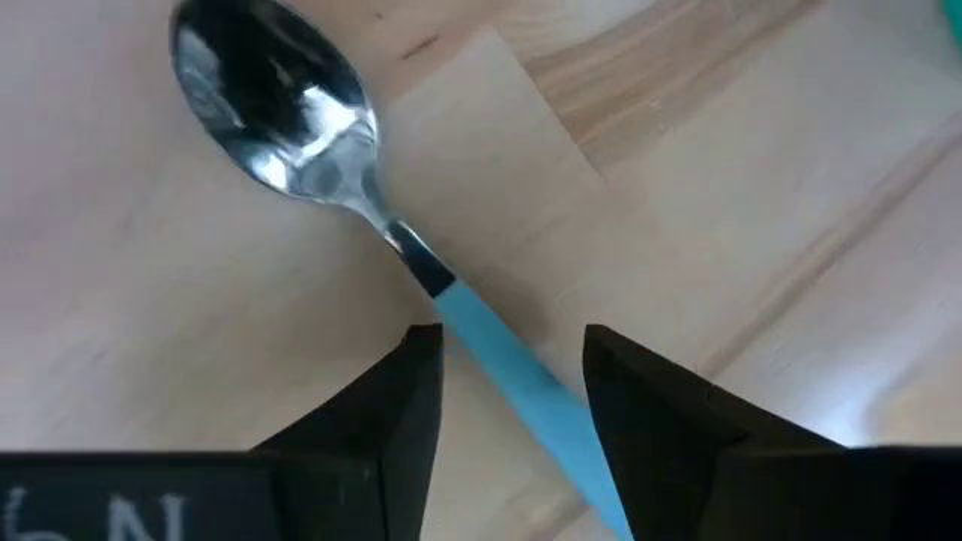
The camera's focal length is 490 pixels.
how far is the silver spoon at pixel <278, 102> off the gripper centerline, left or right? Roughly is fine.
Left: 5 centimetres
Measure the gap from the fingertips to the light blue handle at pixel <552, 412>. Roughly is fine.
2 centimetres
